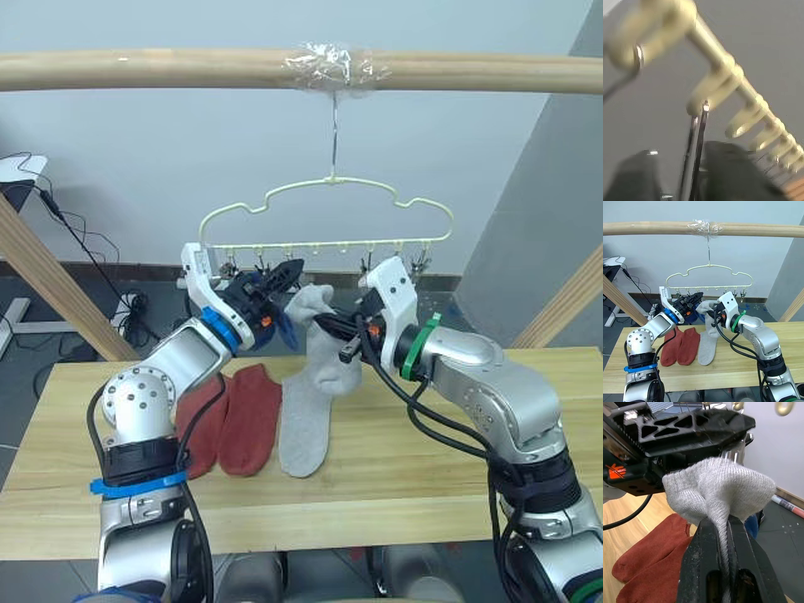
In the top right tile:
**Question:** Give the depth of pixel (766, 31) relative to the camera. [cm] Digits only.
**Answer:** 78.7

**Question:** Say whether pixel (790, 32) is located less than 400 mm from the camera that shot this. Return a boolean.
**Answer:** false

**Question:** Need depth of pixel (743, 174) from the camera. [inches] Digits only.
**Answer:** 3.3

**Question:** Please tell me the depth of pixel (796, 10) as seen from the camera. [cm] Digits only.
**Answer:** 77.4

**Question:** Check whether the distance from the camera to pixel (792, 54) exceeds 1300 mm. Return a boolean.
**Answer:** false

